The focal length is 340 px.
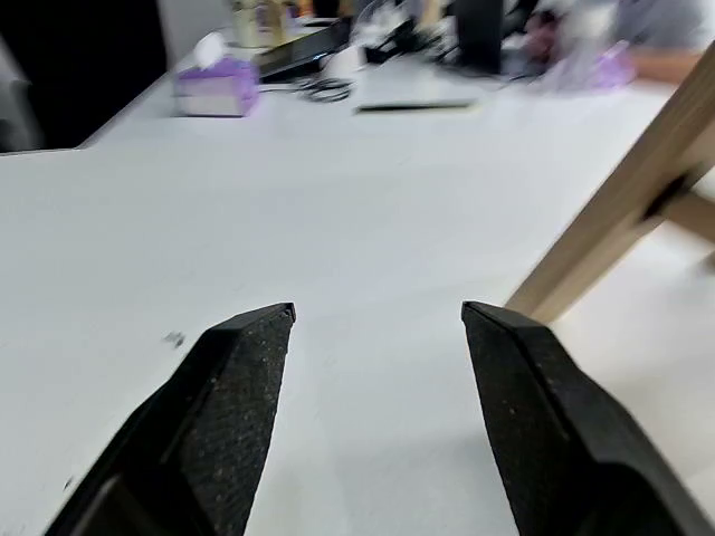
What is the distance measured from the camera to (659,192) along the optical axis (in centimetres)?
12.5

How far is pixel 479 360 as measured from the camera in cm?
8.8

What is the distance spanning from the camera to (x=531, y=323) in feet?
0.24

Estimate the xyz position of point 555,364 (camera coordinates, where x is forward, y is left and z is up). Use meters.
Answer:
(0.062, -0.034, -0.014)

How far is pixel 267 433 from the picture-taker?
8.2 centimetres

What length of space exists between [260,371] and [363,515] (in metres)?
0.10

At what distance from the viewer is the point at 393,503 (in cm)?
14.6

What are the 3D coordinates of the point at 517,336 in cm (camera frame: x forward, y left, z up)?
(6.8, -3.0, -1.0)

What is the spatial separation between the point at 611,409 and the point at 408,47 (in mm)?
1053

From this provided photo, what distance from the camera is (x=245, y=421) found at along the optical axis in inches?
2.76

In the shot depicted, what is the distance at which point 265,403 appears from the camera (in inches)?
3.19

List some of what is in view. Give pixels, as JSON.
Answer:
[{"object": "purple tissue box", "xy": [212, 88]}, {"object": "stool leg", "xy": [625, 201]}]

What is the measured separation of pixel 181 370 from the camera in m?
0.06
